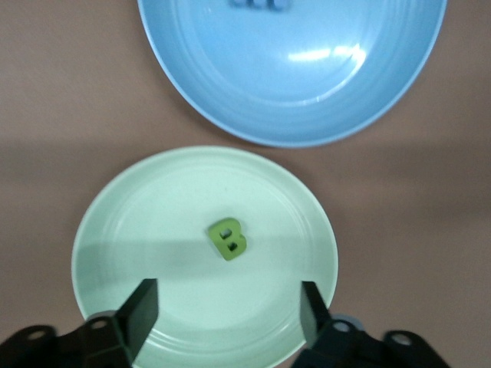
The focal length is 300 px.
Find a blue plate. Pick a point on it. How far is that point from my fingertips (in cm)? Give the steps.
Where the fingertips would meet: at (229, 299), depth ≈ 16.4 cm
Blue plate: at (301, 74), depth ≈ 21.1 cm
Ahead = object depth - fingertip depth = 21.1 - 16.4 = 4.7 cm
Right of the fingertips ≈ 4.8 cm
Down from the fingertips ≈ -14.3 cm
Total distance = sqrt(ahead^2 + right^2 + down^2) = sqrt(4.7^2 + 4.8^2 + (-14.3)^2) = 15.8 cm
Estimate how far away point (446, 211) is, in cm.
25.4
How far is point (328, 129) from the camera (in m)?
0.21
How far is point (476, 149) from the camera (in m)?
0.24
